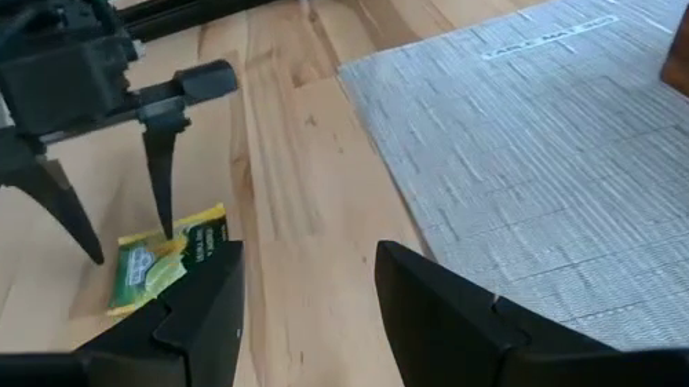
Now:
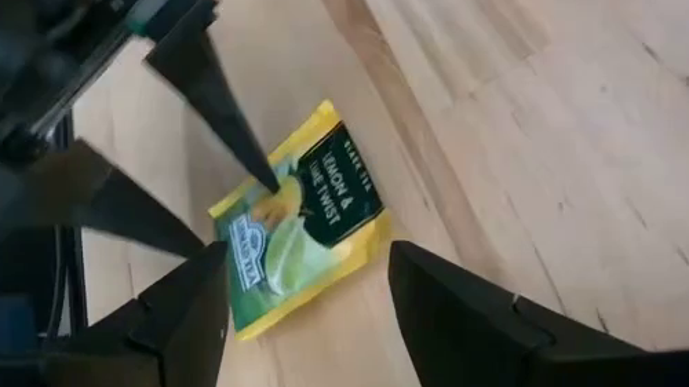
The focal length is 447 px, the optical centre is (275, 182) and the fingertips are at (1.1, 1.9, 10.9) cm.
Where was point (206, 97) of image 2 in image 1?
[160, 166]
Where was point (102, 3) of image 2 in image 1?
[134, 96]
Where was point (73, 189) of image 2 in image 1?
[50, 181]
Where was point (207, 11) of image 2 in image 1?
[181, 126]
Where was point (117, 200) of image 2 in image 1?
[69, 203]
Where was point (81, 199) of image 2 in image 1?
[53, 189]
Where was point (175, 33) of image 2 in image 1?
[160, 128]
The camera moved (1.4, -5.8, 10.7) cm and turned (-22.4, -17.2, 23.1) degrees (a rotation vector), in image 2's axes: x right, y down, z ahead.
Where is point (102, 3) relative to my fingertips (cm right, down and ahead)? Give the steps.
In image 1: (134, 96)
Lens distortion: small
Corrected for the turn = (134, 96) rotated by (22.4, 17.2, -23.1) degrees = (200, -50)
Disparity in x = 200 - 102 = 98 px
Pixels from centre = 200 - 275 = -75 px
Depth = (focal length × move right - pixels from centre × move ahead) / disparity = (447 × 1.4 - (-75) × 10.7) / 98 = (625.8 - (-802.5)) / 98 = 1428.3 / 98 = 14.6 cm
Right of the camera = (x - centre x) × depth / focal length = (102 - 275) × 14.6 / 447 = -5.7 cm
Down from the camera = (y - centre y) × depth / focal length = (3 - 182) × 14.6 / 447 = -5.8 cm
Offset = (right, down, depth) - fingertips = (-5.7, -5.8, 14.6) - (1.1, 1.9, 10.9) = (-6.8, -7.7, 3.7) cm
Between the fingers? no
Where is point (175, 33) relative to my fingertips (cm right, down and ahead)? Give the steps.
In image 1: (160, 128)
Lens distortion: small
Corrected for the turn = (160, 128) rotated by (22.4, 17.2, -23.1) degrees = (240, -30)
Disparity in x = 240 - 175 = 65 px
Pixels from centre = 240 - 275 = -35 px
Depth = (focal length × move right - pixels from centre × move ahead) / disparity = (447 × 1.4 - (-35) × 10.7) / 65 = (625.8 - (-374.5)) / 65 = 1000.3 / 65 = 15.4 cm
Right of the camera = (x - centre x) × depth / focal length = (175 - 275) × 15.4 / 447 = -3.4 cm
Down from the camera = (y - centre y) × depth / focal length = (33 - 182) × 15.4 / 447 = -5.1 cm
Offset = (right, down, depth) - fingertips = (-3.4, -5.1, 15.4) - (1.1, 1.9, 10.9) = (-4.5, -7.0, 4.5) cm
Between the fingers? no
